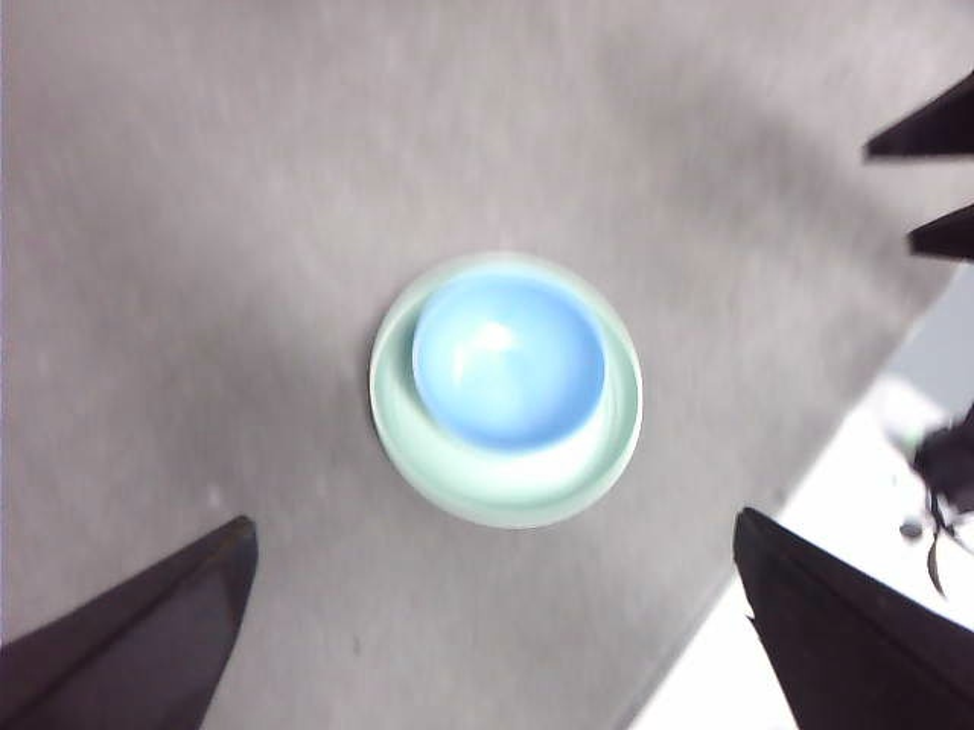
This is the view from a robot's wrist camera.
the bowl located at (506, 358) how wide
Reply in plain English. The real-world width of the bowl located at (506, 358) is close to 13.8 centimetres.
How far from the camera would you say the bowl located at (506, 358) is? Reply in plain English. The camera sees the bowl located at (506, 358) at a depth of 53.6 centimetres.
